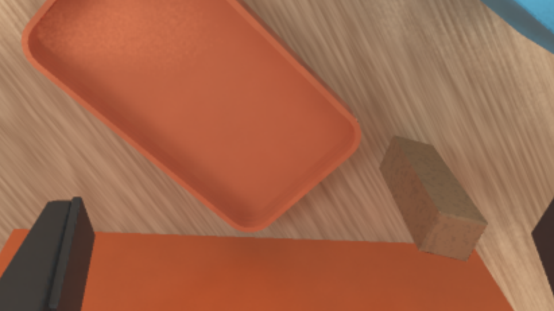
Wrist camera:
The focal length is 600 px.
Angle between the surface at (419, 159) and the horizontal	90 deg
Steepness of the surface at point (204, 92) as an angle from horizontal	0 deg
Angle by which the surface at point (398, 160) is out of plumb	0 deg
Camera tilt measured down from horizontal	63 deg
